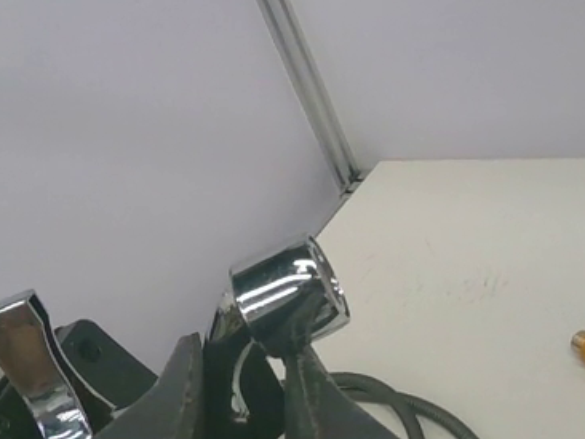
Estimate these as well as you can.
Which object has the greater depth, pixel (344, 193) or pixel (98, 107)? Reply in plain English.
Pixel (344, 193) is more distant.
I'm trying to figure out if pixel (320, 391) or pixel (248, 363) is closer to the camera. Which? Reply in plain English.
Pixel (320, 391) is closer.
What is the distance between the camera and pixel (229, 372)? In cm, please. Round it. Reply in plain English.
Its depth is about 13 cm.
